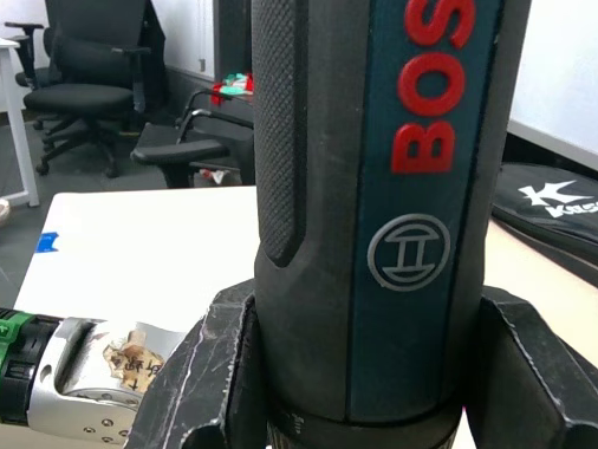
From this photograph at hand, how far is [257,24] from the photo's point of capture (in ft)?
0.20

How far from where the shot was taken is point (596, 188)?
0.68 m

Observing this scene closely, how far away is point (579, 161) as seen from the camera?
2.727 feet

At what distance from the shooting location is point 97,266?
47.0 centimetres

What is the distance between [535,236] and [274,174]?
0.59 m

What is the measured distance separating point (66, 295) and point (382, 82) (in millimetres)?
436

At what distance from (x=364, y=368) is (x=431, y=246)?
0.02 meters

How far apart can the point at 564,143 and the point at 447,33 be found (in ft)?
3.12

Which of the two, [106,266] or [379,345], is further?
[106,266]

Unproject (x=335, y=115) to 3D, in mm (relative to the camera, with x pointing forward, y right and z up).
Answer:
(57, 4, 13)

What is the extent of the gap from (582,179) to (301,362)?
79.5 cm

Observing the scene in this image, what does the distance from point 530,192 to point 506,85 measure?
0.68 metres

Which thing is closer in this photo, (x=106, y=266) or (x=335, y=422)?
(x=335, y=422)

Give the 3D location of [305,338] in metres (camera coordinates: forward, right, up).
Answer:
(0.068, 0.001, -0.017)

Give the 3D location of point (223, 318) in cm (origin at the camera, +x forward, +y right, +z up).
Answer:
(7.2, -1.1, -1.4)

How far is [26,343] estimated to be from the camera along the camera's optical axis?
232 millimetres

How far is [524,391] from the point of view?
61 mm

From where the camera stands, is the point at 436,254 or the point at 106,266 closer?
the point at 436,254

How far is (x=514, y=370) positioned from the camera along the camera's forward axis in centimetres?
6.3

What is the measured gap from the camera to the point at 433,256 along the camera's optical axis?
0.204ft

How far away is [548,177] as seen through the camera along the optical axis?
72.3cm
